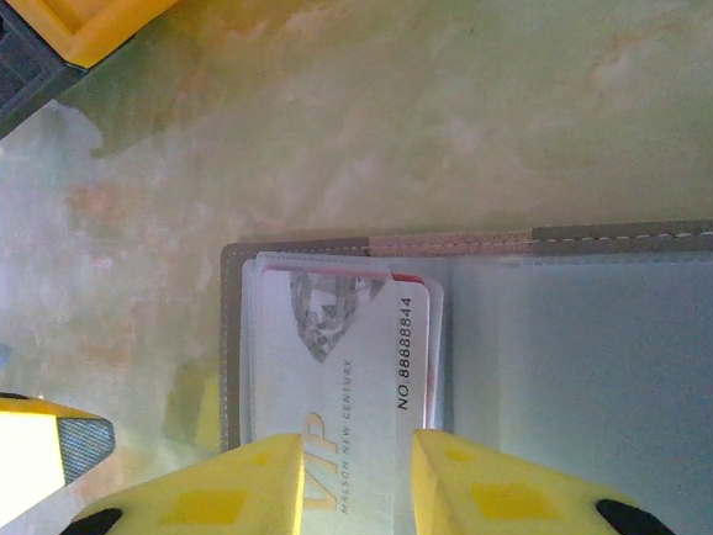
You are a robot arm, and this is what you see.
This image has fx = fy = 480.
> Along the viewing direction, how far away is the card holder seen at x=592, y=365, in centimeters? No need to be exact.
Approximately 9 cm
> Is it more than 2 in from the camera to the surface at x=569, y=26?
Yes
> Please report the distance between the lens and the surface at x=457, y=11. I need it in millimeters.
Approximately 111 mm
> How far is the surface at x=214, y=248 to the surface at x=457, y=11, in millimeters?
Approximately 109 mm
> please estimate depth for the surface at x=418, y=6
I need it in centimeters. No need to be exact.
Approximately 12 cm
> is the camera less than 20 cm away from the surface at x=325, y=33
Yes
